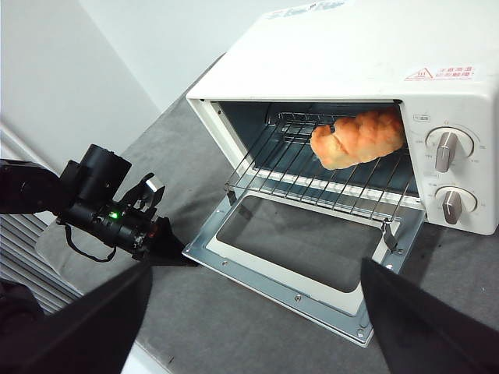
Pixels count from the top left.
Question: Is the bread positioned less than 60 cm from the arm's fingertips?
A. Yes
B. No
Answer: A

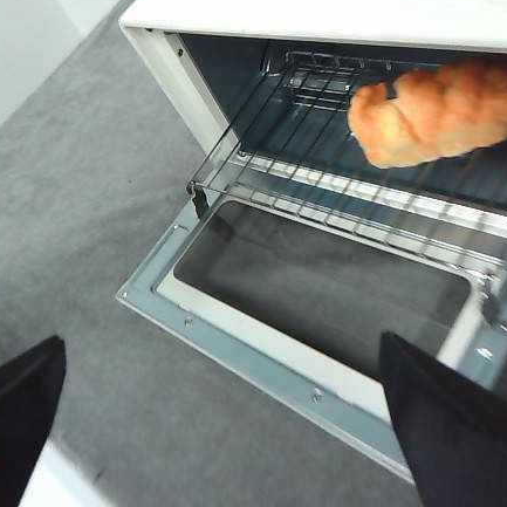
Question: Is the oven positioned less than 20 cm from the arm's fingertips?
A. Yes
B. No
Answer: B

